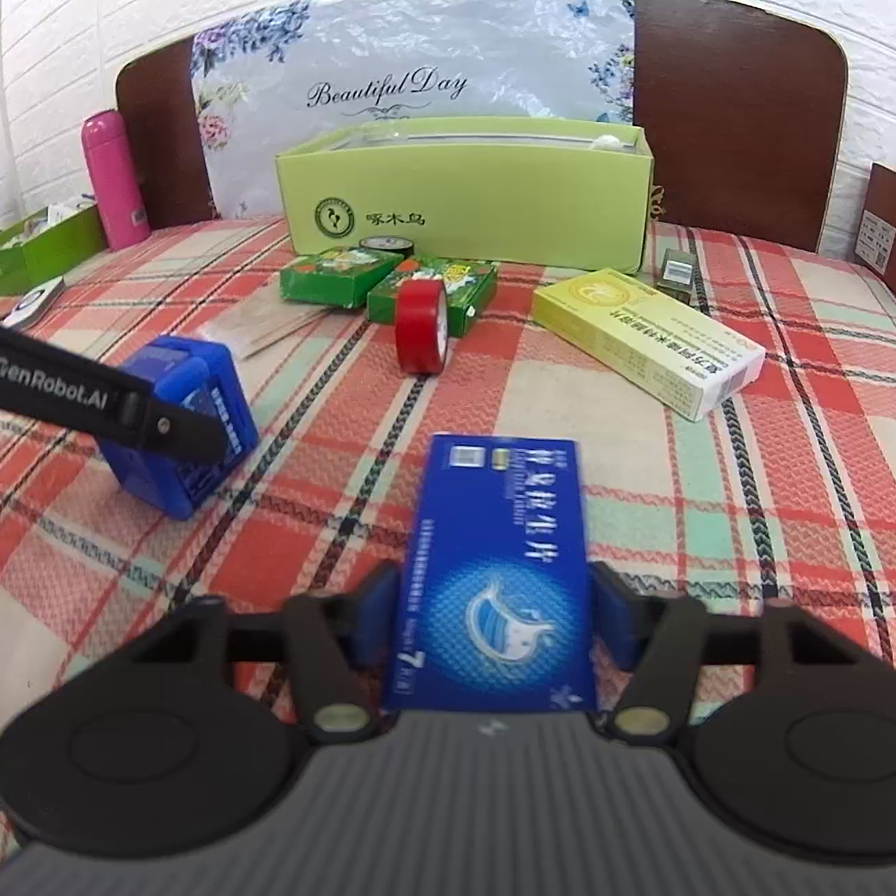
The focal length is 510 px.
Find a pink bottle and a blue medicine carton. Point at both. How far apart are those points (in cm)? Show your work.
Pink bottle: pixel (104, 138), depth ≈ 40.2 cm
Blue medicine carton: pixel (495, 626), depth ≈ 12.0 cm
Offset in the image plane ≈ 63.6 cm
Depth offset = 40.2 - 12.0 = 28.2 cm
Straight-line distance = sqrt(offset in the image plane^2 + depth offset^2) = sqrt(63.6^2 + 28.2^2) = 69.6 cm
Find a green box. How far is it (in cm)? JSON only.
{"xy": [468, 281], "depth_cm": 28.9}
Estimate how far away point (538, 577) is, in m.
0.13
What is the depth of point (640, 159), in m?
0.28
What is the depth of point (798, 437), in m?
0.22
